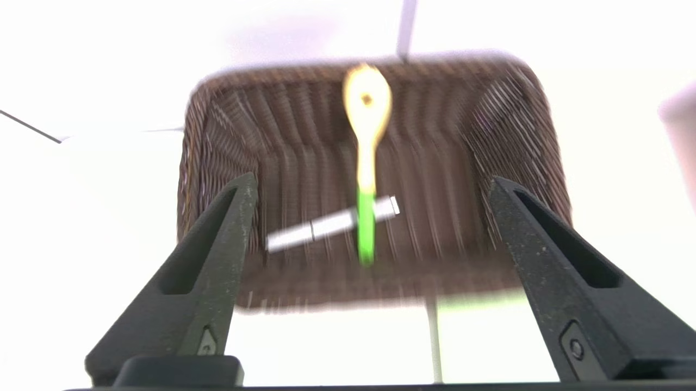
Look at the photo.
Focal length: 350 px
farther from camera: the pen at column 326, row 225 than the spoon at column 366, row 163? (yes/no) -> yes
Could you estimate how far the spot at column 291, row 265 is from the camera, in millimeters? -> 338
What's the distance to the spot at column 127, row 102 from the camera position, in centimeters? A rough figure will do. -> 37
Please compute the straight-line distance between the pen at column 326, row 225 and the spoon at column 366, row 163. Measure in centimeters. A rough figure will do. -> 9
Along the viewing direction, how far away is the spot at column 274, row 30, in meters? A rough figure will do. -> 0.28
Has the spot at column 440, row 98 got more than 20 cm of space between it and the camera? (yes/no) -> yes
